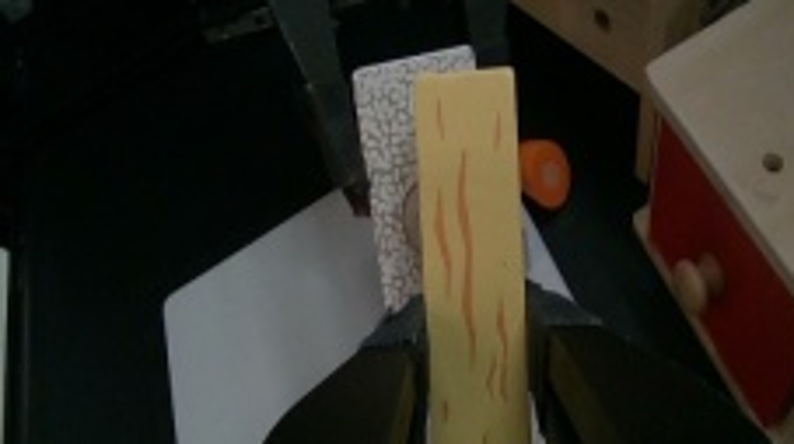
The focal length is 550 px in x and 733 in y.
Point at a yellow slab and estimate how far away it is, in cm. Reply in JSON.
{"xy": [466, 138], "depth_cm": 13.1}
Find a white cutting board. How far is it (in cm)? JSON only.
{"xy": [246, 340], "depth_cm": 38.8}
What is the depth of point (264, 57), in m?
0.544
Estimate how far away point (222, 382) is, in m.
0.377
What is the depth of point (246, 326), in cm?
39.4
